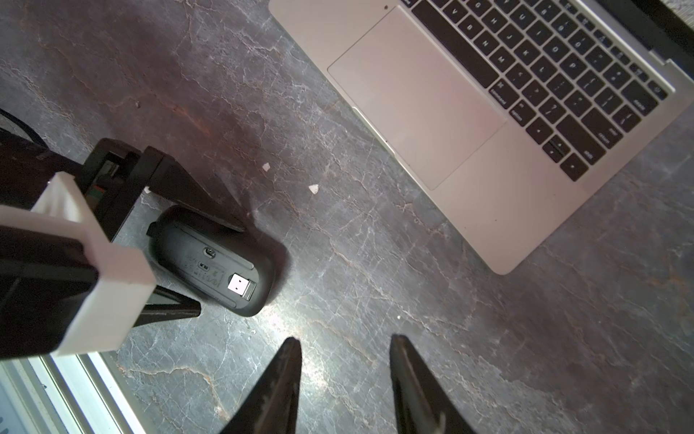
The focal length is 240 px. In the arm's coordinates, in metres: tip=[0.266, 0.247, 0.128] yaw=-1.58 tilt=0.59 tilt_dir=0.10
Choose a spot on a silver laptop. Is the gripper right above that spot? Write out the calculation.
Silver laptop: at (488, 94)
Spot straight below the gripper: (354, 293)
Offset right in the picture ~ 0.115 m
Offset up in the picture ~ 0.158 m
Picture right, in the arm's axes = (cos(yaw), sin(yaw)) = (cos(-1.58), sin(-1.58)) = (-0.009, -1.000)
Picture up, in the arm's axes = (-sin(yaw), cos(yaw)) = (1.000, -0.009)
Move = offset right * picture right + offset up * picture up = 0.115 * (-0.009, -1.000) + 0.158 * (1.000, -0.009) = (0.157, -0.116) m
New position = tip + move = (0.266, 0.247) + (0.157, -0.116) = (0.423, 0.131) m
Distance to move = sqrt(0.157**2 + (-0.116)**2) = 0.195 m
Lined up (within 0.02 m)? 0.195 >= 0.02, so no
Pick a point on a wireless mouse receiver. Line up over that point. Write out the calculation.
Wireless mouse receiver: at (240, 286)
Spot straight below the gripper: (354, 293)
Offset right in the picture ~ -0.089 m
Offset up in the picture ~ 0.008 m
Picture right, in the arm's axes = (cos(yaw), sin(yaw)) = (cos(-1.58), sin(-1.58)) = (-0.009, -1.000)
Picture up, in the arm's axes = (-sin(yaw), cos(yaw)) = (1.000, -0.009)
Move = offset right * picture right + offset up * picture up = -0.089 * (-0.009, -1.000) + 0.008 * (1.000, -0.009) = (0.009, 0.089) m
New position = tip + move = (0.266, 0.247) + (0.009, 0.089) = (0.275, 0.336) m
Distance to move = sqrt(0.009**2 + 0.089**2) = 0.089 m
Lined up to begin with (within 0.02 m)? 0.089 >= 0.02, so no
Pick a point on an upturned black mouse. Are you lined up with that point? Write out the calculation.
Upturned black mouse: at (210, 259)
Spot straight below the gripper: (354, 293)
Offset right in the picture ~ -0.115 m
Offset up in the picture ~ 0.028 m
Picture right, in the arm's axes = (cos(yaw), sin(yaw)) = (cos(-1.58), sin(-1.58)) = (-0.009, -1.000)
Picture up, in the arm's axes = (-sin(yaw), cos(yaw)) = (1.000, -0.009)
Move = offset right * picture right + offset up * picture up = -0.115 * (-0.009, -1.000) + 0.028 * (1.000, -0.009) = (0.029, 0.115) m
New position = tip + move = (0.266, 0.247) + (0.029, 0.115) = (0.295, 0.362) m
Distance to move = sqrt(0.029**2 + 0.115**2) = 0.119 m
Lined up (within 0.02 m)? 0.119 >= 0.02, so no
